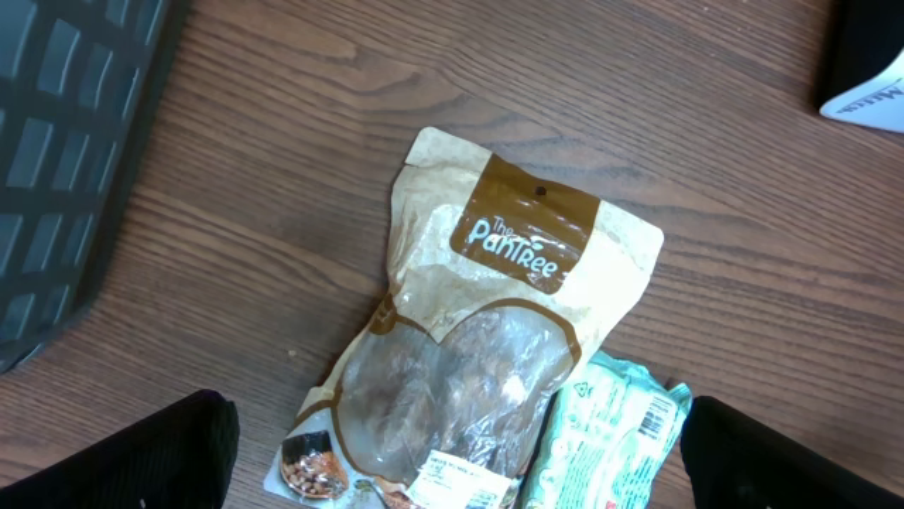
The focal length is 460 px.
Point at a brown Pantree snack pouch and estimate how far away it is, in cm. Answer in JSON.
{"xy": [519, 263], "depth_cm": 25.2}
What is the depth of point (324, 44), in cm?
26.5
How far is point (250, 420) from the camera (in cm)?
27.4
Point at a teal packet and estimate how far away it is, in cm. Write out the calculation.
Pixel: (616, 417)
Edge pixels: (548, 424), (660, 466)
Apparent size = sqrt((660 - 548)^2 + (466 - 424)^2) = 120 px
Real size: about 7.2 cm
Depth = focal length * real size / apparent size = 460 * 7.2 / 120 = 27.6 cm
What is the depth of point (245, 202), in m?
0.267
